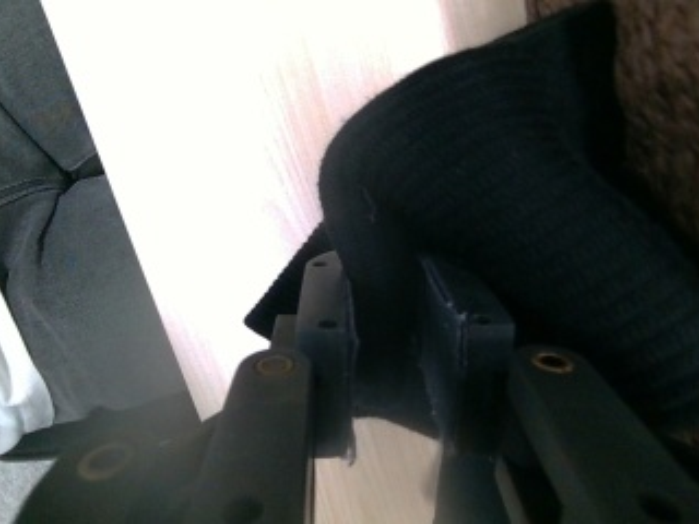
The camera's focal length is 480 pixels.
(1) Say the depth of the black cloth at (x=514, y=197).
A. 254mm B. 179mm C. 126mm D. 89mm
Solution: D. 89mm
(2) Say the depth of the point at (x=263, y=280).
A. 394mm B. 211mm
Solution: B. 211mm
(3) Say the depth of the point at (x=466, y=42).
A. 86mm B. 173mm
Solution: B. 173mm
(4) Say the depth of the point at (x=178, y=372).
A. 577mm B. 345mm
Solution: B. 345mm
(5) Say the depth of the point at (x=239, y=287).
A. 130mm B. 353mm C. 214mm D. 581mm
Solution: C. 214mm
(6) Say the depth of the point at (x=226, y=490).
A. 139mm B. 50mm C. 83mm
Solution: B. 50mm
